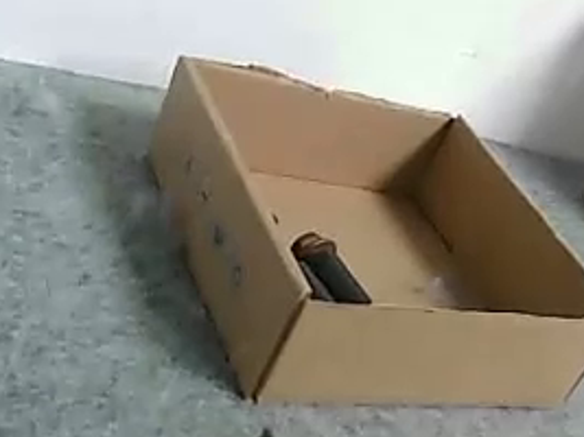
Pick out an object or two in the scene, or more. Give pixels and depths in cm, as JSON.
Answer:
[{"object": "box", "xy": [296, 313], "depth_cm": 31.5}]

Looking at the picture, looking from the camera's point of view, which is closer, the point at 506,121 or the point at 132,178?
the point at 132,178

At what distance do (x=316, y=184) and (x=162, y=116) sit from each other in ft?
0.29

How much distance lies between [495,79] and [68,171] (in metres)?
0.28

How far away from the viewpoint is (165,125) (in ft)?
1.39

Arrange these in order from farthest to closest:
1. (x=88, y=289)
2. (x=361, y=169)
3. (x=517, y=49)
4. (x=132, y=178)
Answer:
(x=517, y=49), (x=361, y=169), (x=132, y=178), (x=88, y=289)

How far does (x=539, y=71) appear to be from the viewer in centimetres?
59.5

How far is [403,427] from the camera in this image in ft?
1.17

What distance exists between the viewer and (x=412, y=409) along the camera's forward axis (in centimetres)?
36.7

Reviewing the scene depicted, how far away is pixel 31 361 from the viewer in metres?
0.31

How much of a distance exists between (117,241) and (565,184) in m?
0.33

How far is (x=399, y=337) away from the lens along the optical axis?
13.31 inches

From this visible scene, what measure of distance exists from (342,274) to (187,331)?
0.07 metres

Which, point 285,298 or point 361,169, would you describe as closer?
point 285,298

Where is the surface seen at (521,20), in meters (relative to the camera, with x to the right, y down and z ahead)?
(0.130, -0.111, 0.565)

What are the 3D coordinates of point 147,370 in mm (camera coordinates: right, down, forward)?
(-48, 51, 330)

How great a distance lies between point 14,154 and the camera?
0.40 metres

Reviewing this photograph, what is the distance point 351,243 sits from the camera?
45.0 centimetres
